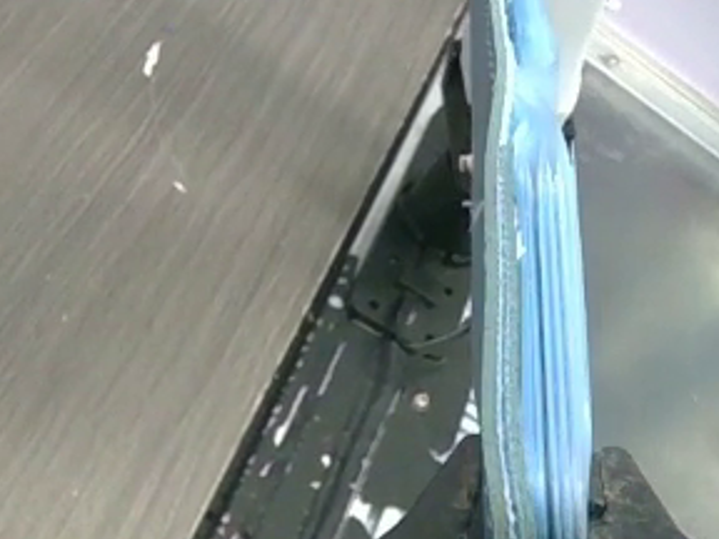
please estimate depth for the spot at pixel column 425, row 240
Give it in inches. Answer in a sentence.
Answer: The spot at pixel column 425, row 240 is at a depth of 27.4 inches.
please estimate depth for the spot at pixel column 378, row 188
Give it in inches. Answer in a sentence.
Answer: The spot at pixel column 378, row 188 is at a depth of 28.0 inches.
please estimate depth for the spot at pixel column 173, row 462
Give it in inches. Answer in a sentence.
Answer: The spot at pixel column 173, row 462 is at a depth of 22.0 inches.
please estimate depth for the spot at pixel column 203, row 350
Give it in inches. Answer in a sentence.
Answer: The spot at pixel column 203, row 350 is at a depth of 23.6 inches.
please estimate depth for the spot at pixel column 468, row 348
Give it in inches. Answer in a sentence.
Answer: The spot at pixel column 468, row 348 is at a depth of 26.5 inches.
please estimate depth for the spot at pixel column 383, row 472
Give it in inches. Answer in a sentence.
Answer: The spot at pixel column 383, row 472 is at a depth of 23.8 inches.
